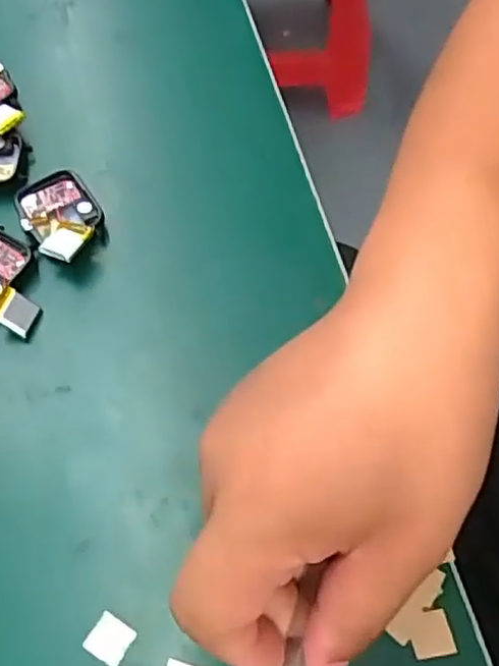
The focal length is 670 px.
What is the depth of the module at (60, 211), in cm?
34.4
